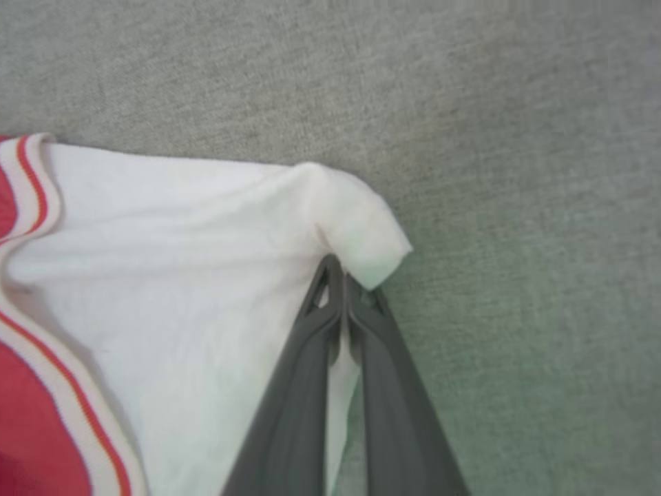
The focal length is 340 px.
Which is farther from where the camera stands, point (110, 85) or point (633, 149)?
point (110, 85)

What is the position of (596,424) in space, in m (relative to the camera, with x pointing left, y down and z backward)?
(-0.075, 0.050, -0.090)

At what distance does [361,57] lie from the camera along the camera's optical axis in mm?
91

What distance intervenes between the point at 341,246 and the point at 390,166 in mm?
26

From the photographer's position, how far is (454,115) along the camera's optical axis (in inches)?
3.47

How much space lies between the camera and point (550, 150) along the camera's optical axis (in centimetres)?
8.5

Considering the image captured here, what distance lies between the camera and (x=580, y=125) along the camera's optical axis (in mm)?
83

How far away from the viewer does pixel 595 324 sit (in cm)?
8.7

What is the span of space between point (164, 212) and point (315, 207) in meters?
0.046

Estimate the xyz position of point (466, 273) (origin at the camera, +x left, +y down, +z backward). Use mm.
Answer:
(-38, 7, -92)

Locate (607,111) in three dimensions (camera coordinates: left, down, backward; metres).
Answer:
(-0.071, -0.035, -0.081)

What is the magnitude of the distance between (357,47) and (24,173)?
110 mm

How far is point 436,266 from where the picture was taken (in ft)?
0.305

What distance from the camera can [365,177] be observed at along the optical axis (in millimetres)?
94

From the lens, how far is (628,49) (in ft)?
0.259

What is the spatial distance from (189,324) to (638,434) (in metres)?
0.135

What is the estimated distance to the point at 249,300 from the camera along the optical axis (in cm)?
10.1

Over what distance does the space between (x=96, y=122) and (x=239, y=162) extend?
0.163ft

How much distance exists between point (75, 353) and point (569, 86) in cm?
16.9

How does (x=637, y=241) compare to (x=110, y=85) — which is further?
(x=110, y=85)
